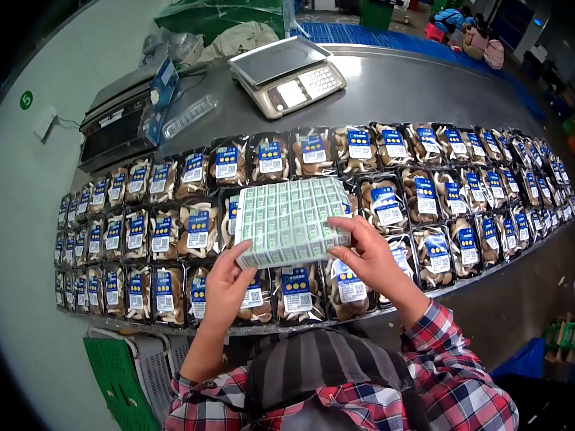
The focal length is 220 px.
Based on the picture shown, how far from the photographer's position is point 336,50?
0.785m

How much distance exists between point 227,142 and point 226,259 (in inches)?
17.20

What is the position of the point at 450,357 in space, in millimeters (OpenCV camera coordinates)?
(229, 210, 204)

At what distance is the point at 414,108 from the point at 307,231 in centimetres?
68.4

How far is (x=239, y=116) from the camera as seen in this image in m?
0.708

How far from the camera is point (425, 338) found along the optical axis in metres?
0.251

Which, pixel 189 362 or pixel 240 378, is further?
pixel 189 362

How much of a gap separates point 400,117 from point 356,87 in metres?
0.227

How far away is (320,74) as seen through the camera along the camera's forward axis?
67.7 centimetres

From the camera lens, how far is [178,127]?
0.729 m

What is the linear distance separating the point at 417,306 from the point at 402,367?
0.100 meters

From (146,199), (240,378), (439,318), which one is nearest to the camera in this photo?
(240,378)

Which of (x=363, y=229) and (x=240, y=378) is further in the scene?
(x=363, y=229)

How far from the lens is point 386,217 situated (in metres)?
0.497

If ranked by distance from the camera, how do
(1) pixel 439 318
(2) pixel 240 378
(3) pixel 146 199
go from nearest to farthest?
(2) pixel 240 378, (1) pixel 439 318, (3) pixel 146 199

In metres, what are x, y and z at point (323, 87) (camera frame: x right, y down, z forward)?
(0.117, -0.454, 0.684)

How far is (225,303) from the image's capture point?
0.287m

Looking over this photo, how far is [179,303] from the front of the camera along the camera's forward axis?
485 millimetres

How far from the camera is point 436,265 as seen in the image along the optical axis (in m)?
0.437

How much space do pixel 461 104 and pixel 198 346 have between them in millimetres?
1214

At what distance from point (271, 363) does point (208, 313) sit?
0.376 feet

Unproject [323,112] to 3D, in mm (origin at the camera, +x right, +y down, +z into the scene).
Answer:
(116, -348, 681)

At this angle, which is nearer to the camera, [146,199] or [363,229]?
[363,229]
